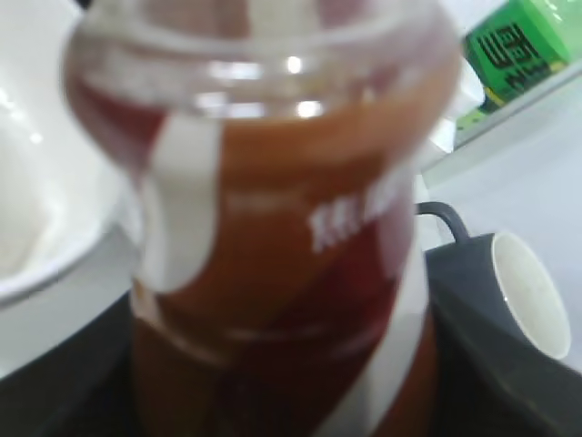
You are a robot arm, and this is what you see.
The spot at column 431, row 398 or the spot at column 105, row 263, which one's closer?
Options: the spot at column 105, row 263 | the spot at column 431, row 398
Answer: the spot at column 431, row 398
please estimate depth for the spot at column 102, row 417
Options: 7.3 cm | 4.4 cm
Answer: 7.3 cm
The spot at column 36, row 154 and the spot at column 488, row 407: which of them is farther from the lens?
Options: the spot at column 488, row 407 | the spot at column 36, row 154
Answer: the spot at column 36, row 154
